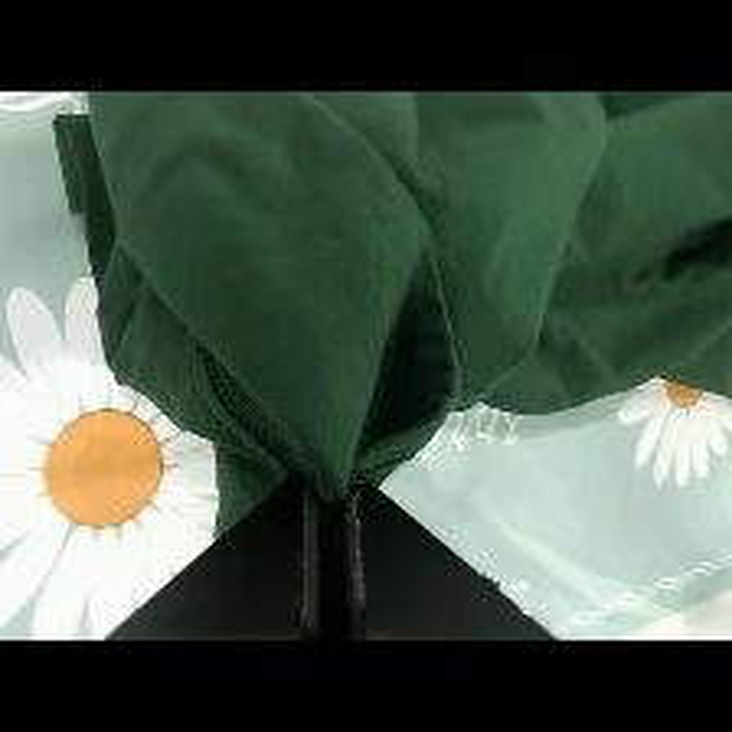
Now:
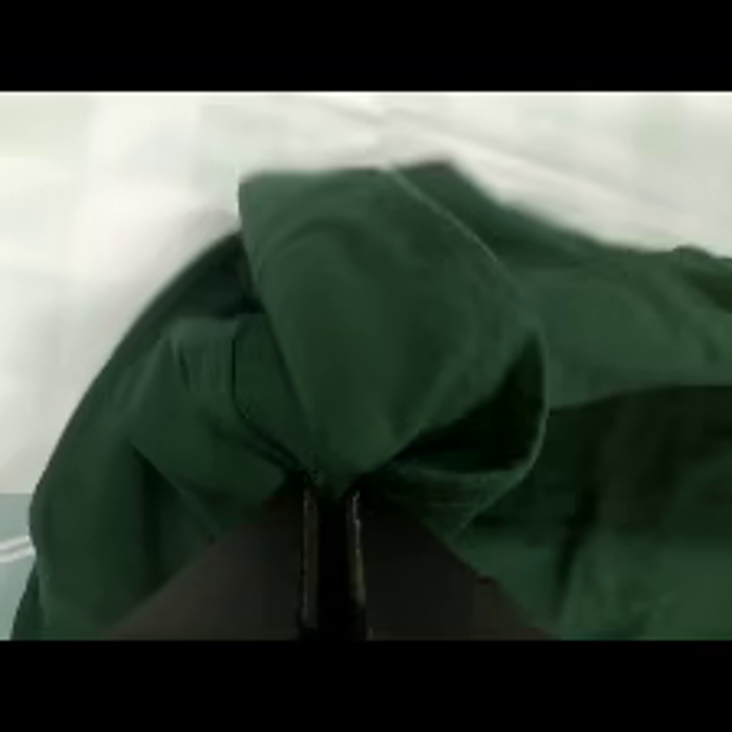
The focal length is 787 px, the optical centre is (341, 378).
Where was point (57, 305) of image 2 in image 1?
out of view
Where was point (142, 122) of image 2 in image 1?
out of view
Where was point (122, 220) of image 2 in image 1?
out of view
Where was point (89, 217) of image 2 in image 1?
out of view
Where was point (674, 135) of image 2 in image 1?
out of view
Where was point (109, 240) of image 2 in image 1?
out of view
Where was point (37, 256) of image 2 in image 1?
out of view
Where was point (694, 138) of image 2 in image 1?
out of view
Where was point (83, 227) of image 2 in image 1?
out of view
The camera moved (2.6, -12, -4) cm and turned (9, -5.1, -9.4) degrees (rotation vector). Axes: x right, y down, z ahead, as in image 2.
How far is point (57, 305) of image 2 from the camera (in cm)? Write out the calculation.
In image 1: out of view, so can't triangulate
Depth by eye ≈ 27.7 cm
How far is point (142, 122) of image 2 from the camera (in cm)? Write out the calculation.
In image 1: out of view, so can't triangulate
Depth by eye ≈ 29.6 cm
